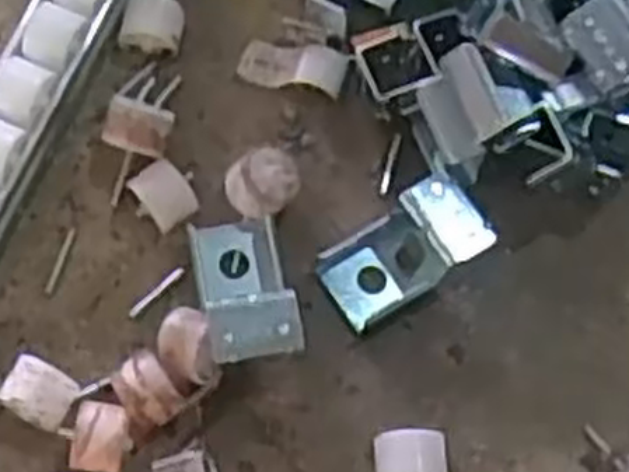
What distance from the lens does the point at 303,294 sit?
1.926ft

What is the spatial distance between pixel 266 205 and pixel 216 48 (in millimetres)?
113

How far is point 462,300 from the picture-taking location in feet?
1.95

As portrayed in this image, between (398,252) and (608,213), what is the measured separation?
0.367 feet

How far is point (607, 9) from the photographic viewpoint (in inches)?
22.23

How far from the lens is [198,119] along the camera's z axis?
62.0 centimetres

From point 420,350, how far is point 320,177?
0.358 ft

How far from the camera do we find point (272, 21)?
2.110 feet

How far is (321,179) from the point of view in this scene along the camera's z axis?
61.2cm

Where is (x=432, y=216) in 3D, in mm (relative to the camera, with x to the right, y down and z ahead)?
(58, -9, 568)

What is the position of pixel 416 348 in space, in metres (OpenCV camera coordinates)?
(0.052, 0.058, 0.581)

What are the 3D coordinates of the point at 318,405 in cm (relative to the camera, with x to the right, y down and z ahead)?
(0.2, 8.6, 56.8)

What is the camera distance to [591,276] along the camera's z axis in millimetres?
600

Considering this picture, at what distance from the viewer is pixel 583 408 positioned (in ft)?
1.88

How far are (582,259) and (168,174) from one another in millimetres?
221

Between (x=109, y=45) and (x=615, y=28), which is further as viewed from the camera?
(x=109, y=45)

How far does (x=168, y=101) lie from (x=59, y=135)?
2.50 inches

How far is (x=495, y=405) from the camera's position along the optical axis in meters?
0.57

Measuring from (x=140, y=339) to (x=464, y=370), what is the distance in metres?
0.17
